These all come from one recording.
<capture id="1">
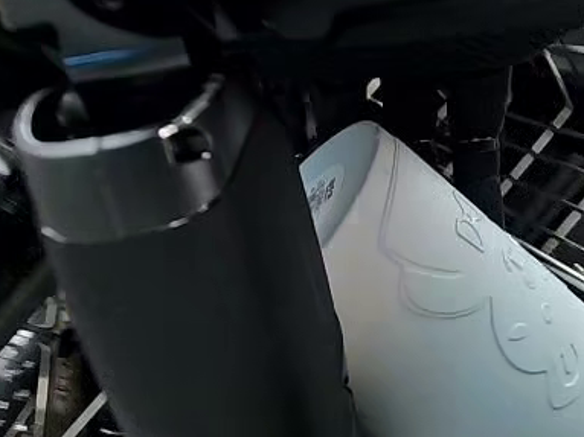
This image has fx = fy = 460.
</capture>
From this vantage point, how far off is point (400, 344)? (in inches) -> 3.6 inches
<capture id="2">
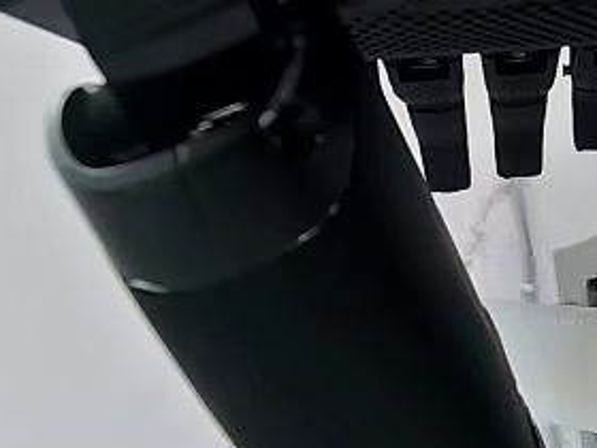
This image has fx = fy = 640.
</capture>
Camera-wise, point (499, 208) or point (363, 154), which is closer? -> Point (363, 154)
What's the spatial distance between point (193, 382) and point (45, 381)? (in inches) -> 20.8 inches
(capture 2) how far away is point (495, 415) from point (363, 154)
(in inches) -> 1.4 inches
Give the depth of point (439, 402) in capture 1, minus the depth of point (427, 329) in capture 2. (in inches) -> 1.0 inches
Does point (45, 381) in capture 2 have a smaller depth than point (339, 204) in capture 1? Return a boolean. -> False
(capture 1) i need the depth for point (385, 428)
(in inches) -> 3.9 inches
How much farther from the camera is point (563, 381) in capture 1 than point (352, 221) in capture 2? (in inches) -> 1.4 inches
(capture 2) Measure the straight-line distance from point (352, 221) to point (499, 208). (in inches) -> 18.7 inches
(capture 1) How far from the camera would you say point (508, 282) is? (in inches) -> 3.8 inches
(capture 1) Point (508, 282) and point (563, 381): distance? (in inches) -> 1.1 inches
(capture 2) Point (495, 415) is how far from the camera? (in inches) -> 2.9 inches
